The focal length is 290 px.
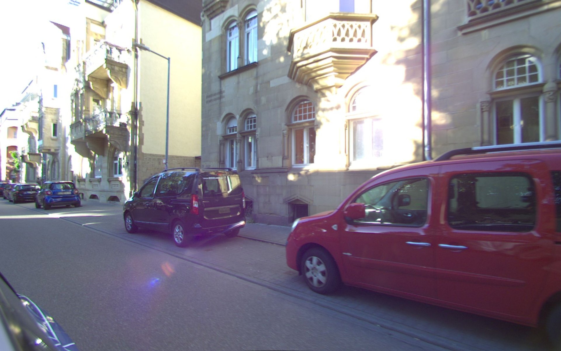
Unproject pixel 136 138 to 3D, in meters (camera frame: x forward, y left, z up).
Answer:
(16.68, 7.99, 2.02)

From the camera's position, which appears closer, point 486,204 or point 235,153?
point 486,204

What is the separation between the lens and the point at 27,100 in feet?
110

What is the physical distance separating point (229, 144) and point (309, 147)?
3714 mm

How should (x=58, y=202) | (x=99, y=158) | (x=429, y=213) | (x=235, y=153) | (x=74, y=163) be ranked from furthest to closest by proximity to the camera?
(x=74, y=163) → (x=99, y=158) → (x=58, y=202) → (x=235, y=153) → (x=429, y=213)

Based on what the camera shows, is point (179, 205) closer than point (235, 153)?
Yes

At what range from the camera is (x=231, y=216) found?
6964mm

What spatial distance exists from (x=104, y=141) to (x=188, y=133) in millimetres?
5665

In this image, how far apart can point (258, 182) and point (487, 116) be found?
20.6 ft

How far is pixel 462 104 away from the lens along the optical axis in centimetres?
613

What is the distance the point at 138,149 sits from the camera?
16.6 meters

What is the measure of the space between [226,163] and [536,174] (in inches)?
381

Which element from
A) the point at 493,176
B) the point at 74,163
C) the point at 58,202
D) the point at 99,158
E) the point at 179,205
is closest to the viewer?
the point at 493,176

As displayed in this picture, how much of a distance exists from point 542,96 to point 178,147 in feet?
56.2

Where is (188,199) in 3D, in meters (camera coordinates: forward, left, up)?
(6.63, 2.01, -0.54)

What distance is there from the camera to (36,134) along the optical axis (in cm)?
3397

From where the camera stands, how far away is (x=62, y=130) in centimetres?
2671

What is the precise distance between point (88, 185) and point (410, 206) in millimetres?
23579

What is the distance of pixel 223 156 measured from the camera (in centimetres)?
1122

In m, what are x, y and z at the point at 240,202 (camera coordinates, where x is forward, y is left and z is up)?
(7.46, 0.90, -0.71)

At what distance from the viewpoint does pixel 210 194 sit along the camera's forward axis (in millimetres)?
6748

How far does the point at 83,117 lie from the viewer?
19.2 meters

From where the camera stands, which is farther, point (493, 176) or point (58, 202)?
point (58, 202)
